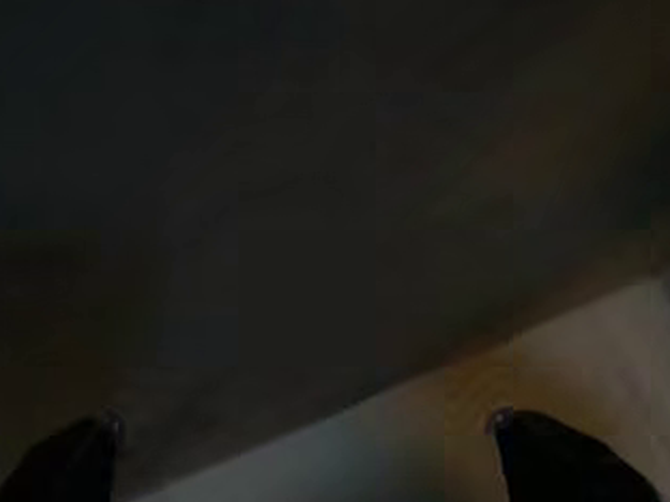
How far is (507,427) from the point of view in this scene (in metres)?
0.113

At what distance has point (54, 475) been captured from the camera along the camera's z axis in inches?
3.61

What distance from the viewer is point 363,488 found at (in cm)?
80.4

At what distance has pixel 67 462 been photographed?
0.094 meters

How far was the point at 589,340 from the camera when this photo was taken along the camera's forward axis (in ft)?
3.083
